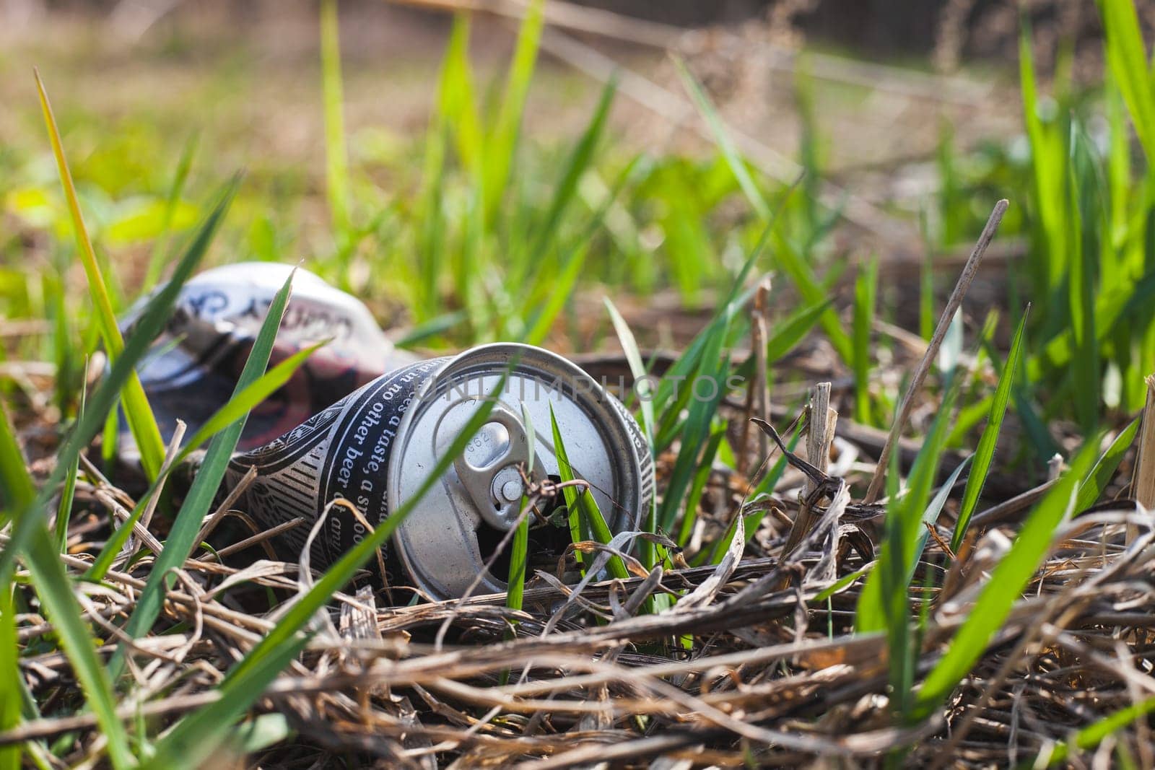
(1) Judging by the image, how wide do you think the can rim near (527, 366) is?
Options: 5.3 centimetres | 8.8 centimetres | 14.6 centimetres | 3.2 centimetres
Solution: 5.3 centimetres
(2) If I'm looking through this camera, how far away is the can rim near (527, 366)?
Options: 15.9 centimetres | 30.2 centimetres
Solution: 30.2 centimetres
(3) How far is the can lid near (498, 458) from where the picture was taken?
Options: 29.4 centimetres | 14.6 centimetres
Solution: 29.4 centimetres
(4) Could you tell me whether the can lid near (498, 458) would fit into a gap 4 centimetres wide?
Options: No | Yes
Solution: No
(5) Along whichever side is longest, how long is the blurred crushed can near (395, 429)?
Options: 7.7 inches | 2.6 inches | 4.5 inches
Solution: 4.5 inches
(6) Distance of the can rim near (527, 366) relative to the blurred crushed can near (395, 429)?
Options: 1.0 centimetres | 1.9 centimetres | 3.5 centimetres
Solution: 3.5 centimetres
